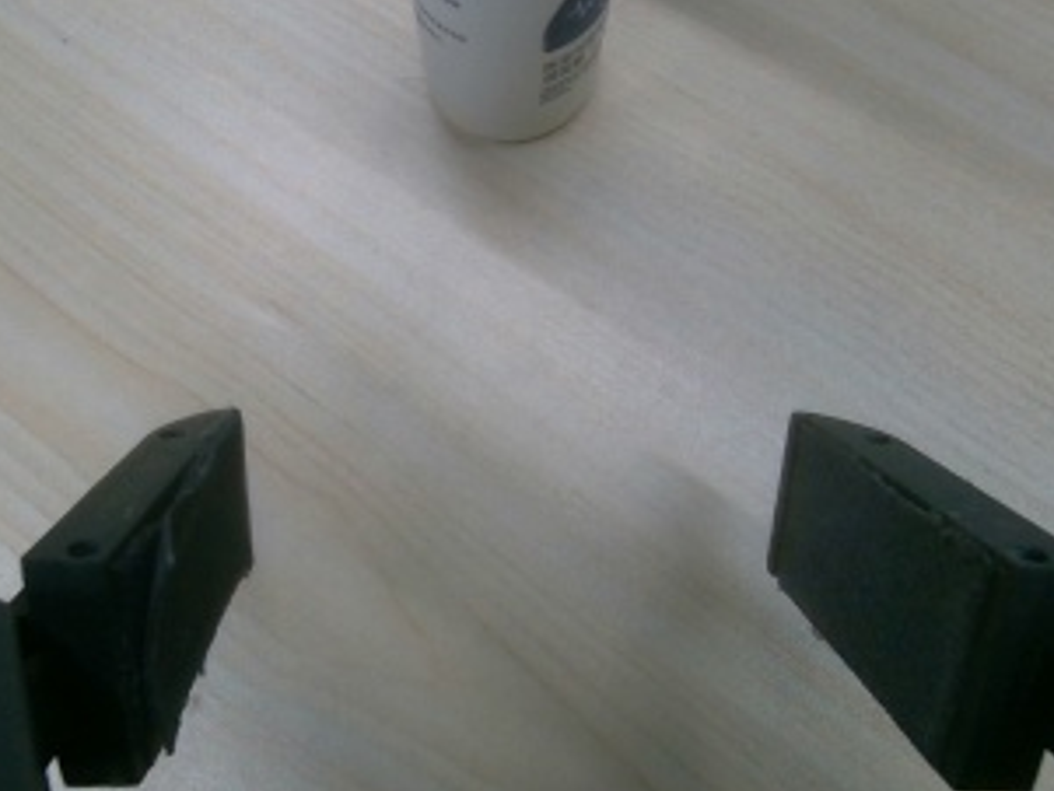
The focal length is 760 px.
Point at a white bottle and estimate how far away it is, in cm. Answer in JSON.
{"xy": [509, 33], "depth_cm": 10.8}
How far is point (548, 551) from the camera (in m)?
0.121
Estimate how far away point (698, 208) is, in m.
0.130
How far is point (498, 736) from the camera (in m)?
0.116
